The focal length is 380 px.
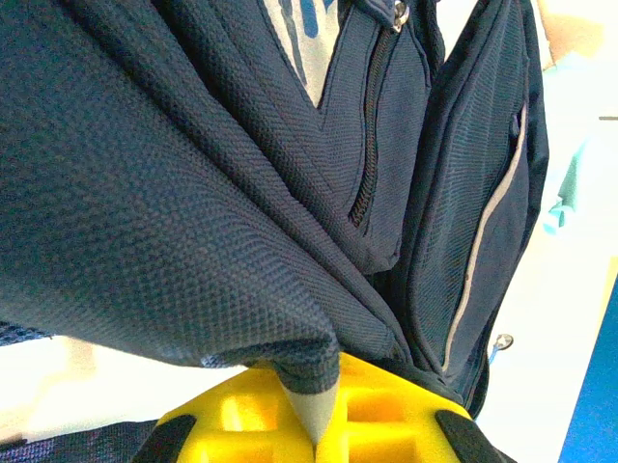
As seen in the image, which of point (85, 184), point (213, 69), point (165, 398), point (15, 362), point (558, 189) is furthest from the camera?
point (558, 189)

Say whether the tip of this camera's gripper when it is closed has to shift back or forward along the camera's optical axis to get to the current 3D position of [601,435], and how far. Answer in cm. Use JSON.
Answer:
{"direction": "forward", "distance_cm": 50.1}

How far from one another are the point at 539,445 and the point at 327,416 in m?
0.77

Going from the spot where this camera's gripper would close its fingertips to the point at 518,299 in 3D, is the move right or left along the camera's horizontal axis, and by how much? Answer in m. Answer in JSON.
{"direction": "right", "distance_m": 0.392}

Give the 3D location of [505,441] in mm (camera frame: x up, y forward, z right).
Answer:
(-379, 671, 350)

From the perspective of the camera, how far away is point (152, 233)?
5.5 centimetres

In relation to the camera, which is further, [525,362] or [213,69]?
[525,362]

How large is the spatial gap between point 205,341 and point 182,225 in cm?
1.9

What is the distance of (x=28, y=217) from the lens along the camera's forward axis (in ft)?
0.16

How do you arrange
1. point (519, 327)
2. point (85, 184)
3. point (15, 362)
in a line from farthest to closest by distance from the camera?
point (519, 327)
point (15, 362)
point (85, 184)

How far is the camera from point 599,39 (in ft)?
1.76

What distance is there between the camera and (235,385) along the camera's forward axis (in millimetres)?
74

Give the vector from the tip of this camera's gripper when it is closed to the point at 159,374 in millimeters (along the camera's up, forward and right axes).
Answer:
(-43, 108, -82)

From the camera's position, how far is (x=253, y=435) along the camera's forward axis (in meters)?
0.06

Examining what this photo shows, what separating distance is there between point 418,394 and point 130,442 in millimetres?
179

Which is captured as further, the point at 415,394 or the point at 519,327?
the point at 519,327

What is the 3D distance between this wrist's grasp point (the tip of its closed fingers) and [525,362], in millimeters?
734

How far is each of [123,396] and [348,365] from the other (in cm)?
15.9

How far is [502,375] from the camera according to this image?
2.290ft

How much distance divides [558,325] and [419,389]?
0.74 m

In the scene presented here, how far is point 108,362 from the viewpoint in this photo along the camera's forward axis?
0.592 ft

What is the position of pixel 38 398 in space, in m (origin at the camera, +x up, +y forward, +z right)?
(-0.073, 0.162, -0.117)

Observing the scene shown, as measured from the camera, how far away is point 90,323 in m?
0.06

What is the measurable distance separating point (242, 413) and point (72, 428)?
0.15 metres

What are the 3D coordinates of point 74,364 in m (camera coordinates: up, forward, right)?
(-0.061, 0.170, -0.106)

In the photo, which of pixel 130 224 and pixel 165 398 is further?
pixel 165 398

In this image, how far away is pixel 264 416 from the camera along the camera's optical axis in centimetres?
7.3
